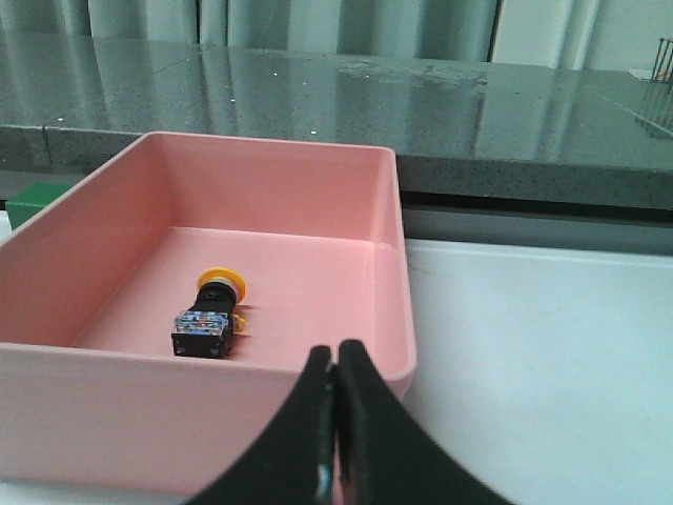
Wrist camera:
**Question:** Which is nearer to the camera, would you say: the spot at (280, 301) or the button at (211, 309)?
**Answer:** The button at (211, 309)

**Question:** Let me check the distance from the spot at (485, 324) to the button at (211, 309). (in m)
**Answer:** 0.223 meters

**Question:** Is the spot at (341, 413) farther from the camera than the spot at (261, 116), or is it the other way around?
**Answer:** The spot at (261, 116)

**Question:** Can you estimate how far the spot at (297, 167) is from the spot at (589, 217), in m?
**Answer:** 0.310 meters

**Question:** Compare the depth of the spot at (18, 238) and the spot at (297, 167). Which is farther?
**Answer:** The spot at (297, 167)

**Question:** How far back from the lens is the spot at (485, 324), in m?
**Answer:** 0.432 meters

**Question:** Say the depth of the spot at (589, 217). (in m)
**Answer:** 0.547 meters

